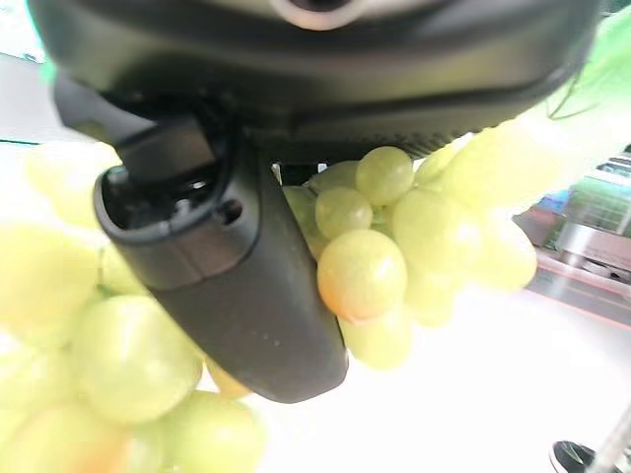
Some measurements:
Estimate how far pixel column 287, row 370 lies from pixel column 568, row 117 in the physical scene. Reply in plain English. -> Going straight from pixel column 568, row 117 to pixel column 287, row 370 covers 11.2 cm.
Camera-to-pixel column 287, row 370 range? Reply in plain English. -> The camera sees pixel column 287, row 370 at a depth of 8.3 cm.
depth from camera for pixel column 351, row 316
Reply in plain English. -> Pixel column 351, row 316 has a depth from the camera of 7.5 cm.
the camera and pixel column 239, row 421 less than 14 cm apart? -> yes
